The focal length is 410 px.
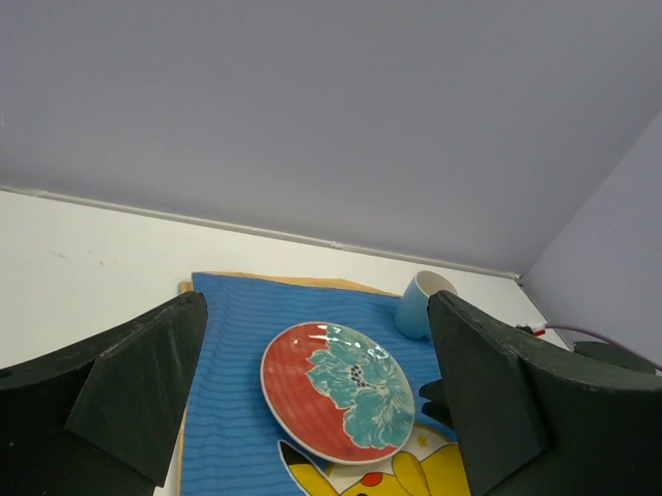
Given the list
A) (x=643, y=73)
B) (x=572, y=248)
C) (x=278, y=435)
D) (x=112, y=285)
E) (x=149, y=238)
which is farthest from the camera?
(x=572, y=248)

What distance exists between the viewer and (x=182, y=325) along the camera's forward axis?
0.128m

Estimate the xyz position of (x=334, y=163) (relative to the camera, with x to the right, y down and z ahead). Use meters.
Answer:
(0.006, -0.158, 0.759)

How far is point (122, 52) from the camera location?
22.83 inches

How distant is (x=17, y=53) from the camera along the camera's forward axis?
0.556 metres

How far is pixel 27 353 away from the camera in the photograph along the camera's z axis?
44.0cm

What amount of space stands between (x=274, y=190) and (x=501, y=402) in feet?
2.331

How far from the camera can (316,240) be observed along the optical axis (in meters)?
0.848

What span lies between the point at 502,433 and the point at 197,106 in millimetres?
669

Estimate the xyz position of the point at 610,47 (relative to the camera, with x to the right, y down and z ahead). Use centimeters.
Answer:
(50.1, -36.0, 72.1)

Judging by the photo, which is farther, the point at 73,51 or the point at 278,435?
the point at 73,51

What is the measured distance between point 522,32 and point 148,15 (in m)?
0.585

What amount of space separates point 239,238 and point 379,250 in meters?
0.319

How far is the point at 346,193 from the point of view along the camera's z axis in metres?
0.805

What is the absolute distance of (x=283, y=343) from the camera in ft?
1.832

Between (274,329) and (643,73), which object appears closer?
(274,329)

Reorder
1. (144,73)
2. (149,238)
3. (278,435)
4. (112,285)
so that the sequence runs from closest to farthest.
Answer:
(278,435) < (112,285) < (144,73) < (149,238)

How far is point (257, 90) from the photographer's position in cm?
65.1

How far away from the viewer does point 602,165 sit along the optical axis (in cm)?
88.9

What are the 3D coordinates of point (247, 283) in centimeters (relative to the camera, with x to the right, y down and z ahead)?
(-13.1, 5.5, 63.4)

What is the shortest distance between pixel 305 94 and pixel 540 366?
660mm

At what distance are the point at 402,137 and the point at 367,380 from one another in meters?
0.440
